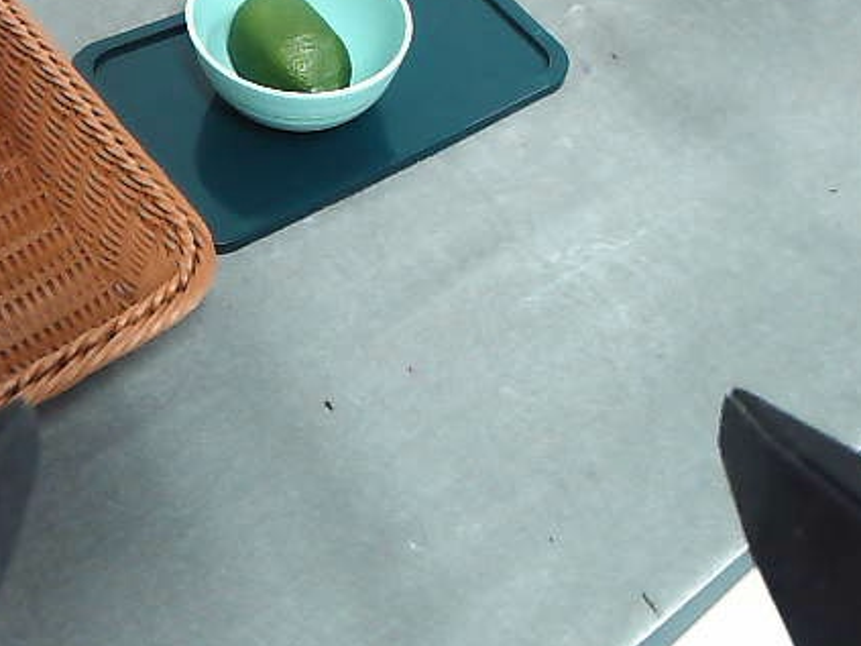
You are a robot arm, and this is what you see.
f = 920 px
lateral gap from the jaws to the avocado seen at column 292, row 41	left 2.0 inches
end effector tip to the teal bowl seen at column 373, row 13 distance	16.7 inches
fingers to the avocado seen at column 292, row 41 forward along the gripper's pointing direction	15.4 inches
